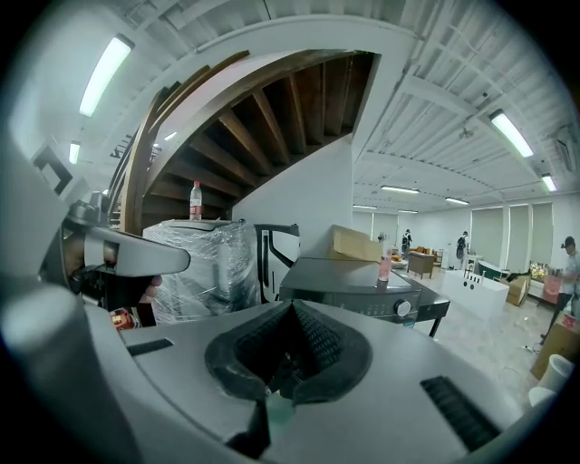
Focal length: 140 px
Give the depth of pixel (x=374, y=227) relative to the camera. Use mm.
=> 4844 millimetres
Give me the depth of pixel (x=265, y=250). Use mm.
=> 1387 millimetres
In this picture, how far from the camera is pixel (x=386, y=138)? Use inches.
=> 68 inches
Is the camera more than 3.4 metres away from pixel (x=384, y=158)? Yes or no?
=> no
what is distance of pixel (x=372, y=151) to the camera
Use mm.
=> 2200 millimetres
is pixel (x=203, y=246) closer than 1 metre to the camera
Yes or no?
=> yes
